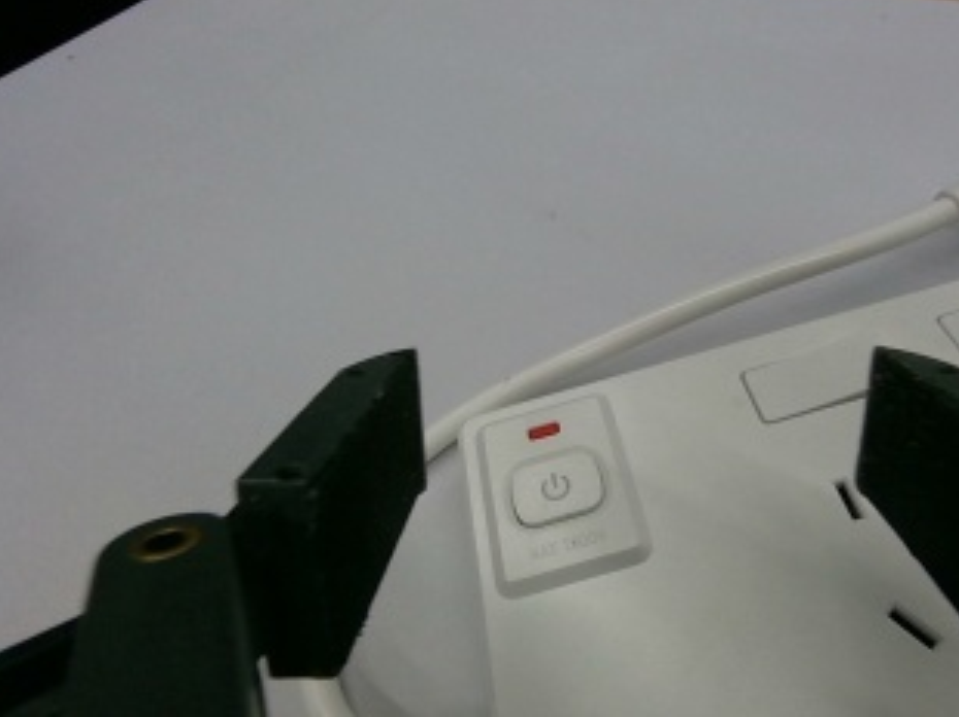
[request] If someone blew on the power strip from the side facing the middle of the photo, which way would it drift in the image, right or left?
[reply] right
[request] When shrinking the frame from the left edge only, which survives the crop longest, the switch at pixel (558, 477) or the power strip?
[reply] the power strip
